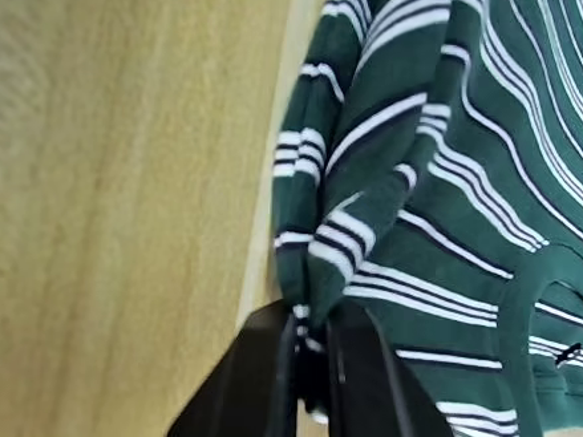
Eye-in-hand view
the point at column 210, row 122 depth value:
0.107 m.
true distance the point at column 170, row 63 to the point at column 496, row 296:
0.148 m.
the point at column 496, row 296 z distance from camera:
0.168 m.
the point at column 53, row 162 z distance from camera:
0.089 m.
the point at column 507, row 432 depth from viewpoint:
0.161 m.
